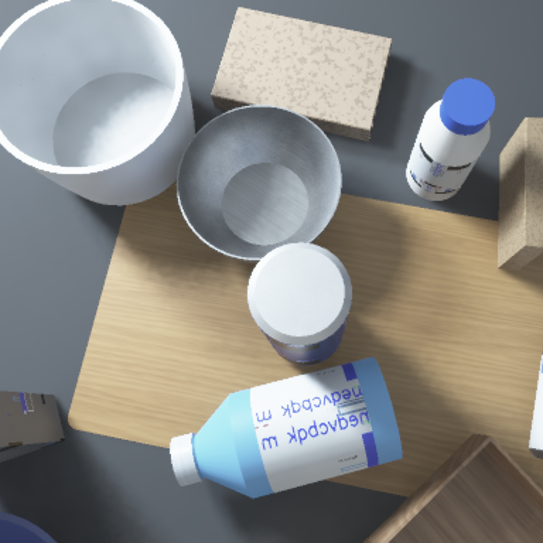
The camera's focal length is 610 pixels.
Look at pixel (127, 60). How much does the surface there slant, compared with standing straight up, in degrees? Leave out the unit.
8
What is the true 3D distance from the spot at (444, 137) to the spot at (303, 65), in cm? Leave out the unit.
14.5
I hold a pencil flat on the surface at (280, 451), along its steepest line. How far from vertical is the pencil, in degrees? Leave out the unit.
74
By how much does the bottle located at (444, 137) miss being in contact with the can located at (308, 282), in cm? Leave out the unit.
10.4
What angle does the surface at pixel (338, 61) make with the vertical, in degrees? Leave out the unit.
90
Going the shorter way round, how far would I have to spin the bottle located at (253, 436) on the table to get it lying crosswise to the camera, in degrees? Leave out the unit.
13
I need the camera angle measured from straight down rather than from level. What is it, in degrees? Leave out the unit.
14
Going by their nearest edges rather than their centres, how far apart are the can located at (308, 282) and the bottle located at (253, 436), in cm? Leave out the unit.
0.7
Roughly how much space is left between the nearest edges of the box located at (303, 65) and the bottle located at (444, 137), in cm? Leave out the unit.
3.5
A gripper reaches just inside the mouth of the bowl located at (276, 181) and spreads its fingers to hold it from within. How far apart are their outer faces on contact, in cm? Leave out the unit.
10.7
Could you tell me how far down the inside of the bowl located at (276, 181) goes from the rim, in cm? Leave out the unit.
4.5
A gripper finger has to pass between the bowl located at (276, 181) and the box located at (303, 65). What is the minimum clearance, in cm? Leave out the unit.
2.2
